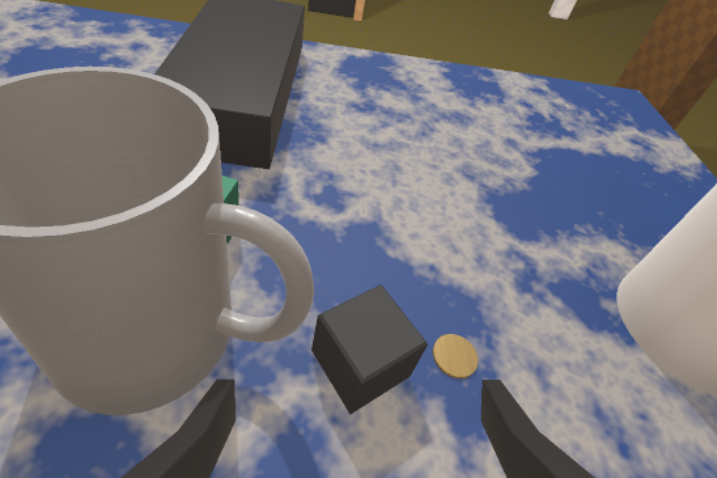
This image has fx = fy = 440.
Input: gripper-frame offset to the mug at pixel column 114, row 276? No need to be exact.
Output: 7 centimetres left; 5 centimetres up; 2 centimetres back.
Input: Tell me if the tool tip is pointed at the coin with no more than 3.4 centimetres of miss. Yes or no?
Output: No.
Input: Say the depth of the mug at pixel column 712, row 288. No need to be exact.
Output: 20 centimetres.
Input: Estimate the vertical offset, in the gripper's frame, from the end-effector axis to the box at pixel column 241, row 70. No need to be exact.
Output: 13 centimetres up.
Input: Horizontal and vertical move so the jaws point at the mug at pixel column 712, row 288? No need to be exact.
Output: 16 centimetres right; 2 centimetres up.
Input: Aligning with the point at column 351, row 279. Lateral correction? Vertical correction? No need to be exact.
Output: 0 centimetres left; 1 centimetre up.
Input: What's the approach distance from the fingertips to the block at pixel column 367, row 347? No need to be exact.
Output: 4 centimetres.
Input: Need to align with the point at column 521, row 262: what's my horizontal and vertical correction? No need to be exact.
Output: 10 centimetres right; 1 centimetre up.
